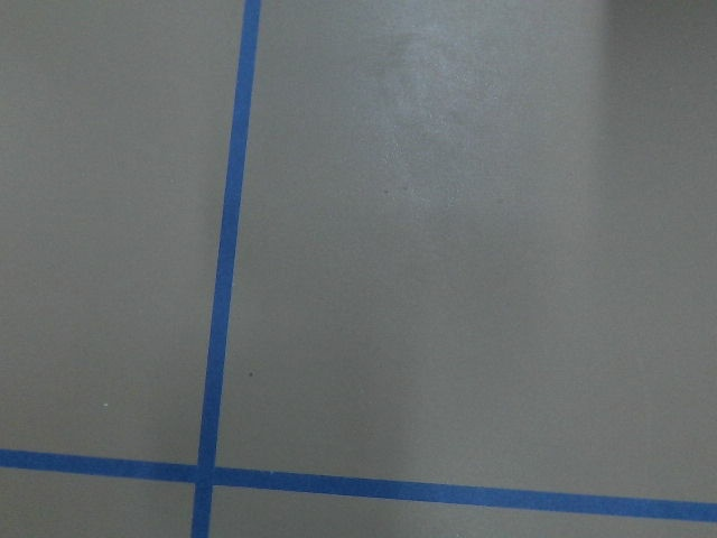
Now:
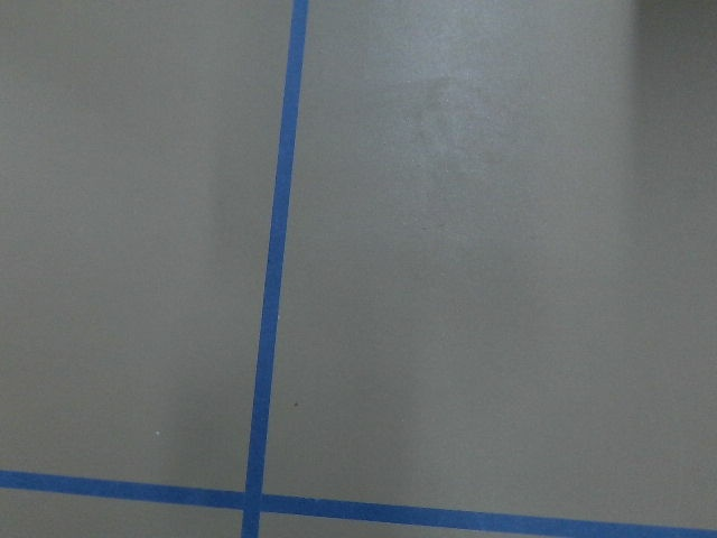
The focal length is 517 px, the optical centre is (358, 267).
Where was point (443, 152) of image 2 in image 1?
[406, 112]
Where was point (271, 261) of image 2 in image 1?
[225, 225]
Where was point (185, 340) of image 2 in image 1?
[134, 308]
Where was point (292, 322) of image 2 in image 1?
[247, 289]
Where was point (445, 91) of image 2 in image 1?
[409, 47]
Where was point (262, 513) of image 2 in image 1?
[215, 487]
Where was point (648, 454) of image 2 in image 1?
[614, 424]
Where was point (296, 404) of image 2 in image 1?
[251, 374]
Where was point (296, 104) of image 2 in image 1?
[252, 61]
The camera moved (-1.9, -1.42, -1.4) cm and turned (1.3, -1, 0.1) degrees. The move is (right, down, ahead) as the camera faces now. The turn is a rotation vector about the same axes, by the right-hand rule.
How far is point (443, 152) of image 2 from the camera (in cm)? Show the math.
Match in image 1: (406, 112)
Lens distortion: small
With the camera's turn undone = (406, 112) rotated by (-1.3, 1, -0.1) degrees = (415, 124)
Disparity in x = 415 - 443 = -28 px
Pixels from centre = 415 - 358 = 57 px
Depth = (focal length * move right - pixels from centre * move ahead) / disparity = (517 * (-1.9) - 57 * (-1.4)) / (-28) = (-982.3 - (-79.8)) / (-28) = -902.5 / (-28) = 32.2 cm
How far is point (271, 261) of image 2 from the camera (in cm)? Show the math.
Match in image 1: (225, 225)
Lens distortion: small
With the camera's turn undone = (225, 225) rotated by (-1.3, 1, -0.1) degrees = (235, 237)
Disparity in x = 235 - 271 = -36 px
Pixels from centre = 235 - 358 = -123 px
Depth = (focal length * move right - pixels from centre * move ahead) / disparity = (517 * (-1.9) - (-123) * (-1.4)) / (-36) = (-982.3 - 172.2) / (-36) = -1154.5 / (-36) = 32.1 cm
